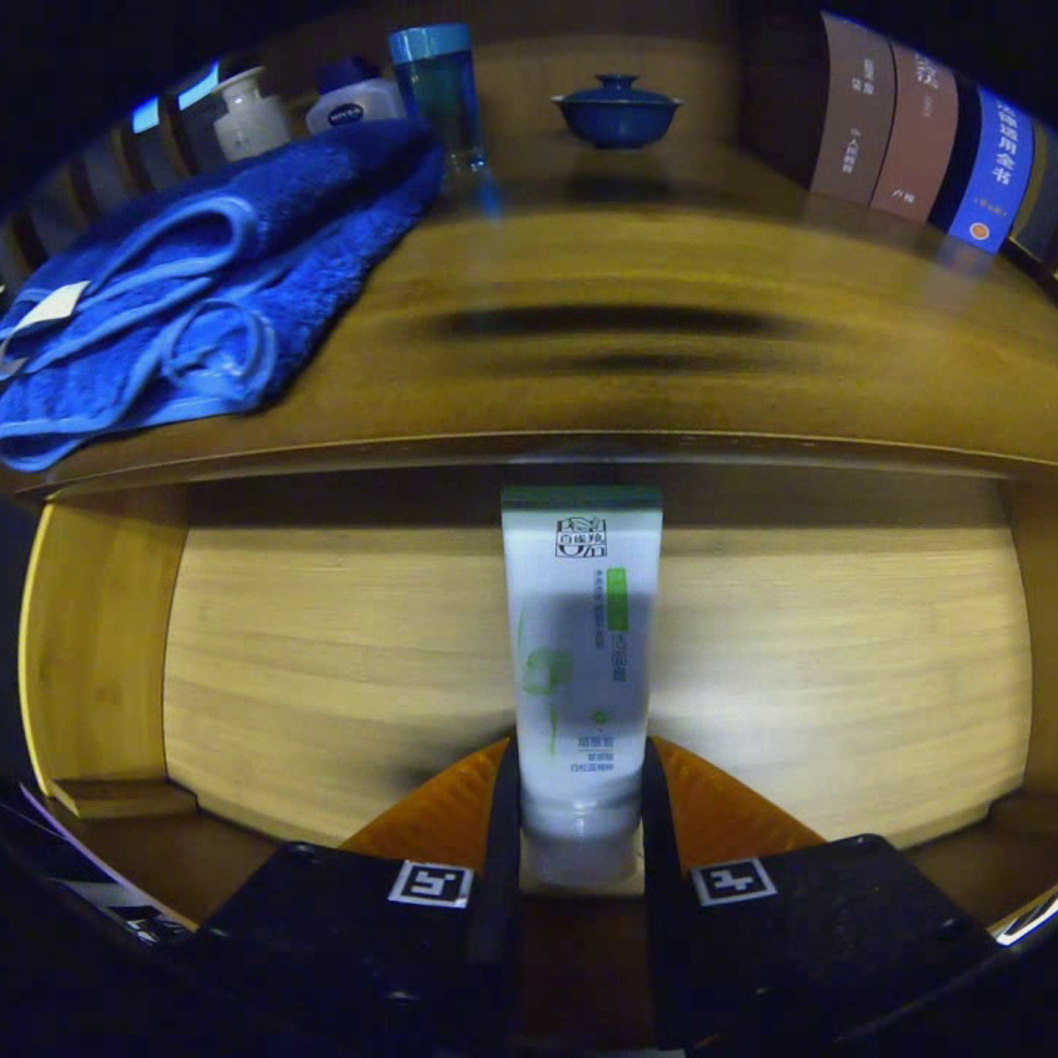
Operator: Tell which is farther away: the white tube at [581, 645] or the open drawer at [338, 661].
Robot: The open drawer
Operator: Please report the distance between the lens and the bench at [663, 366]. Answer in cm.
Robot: About 9.4cm
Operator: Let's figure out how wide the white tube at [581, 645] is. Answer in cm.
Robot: About 3.2cm
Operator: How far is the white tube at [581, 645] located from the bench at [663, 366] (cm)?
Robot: About 7.3cm
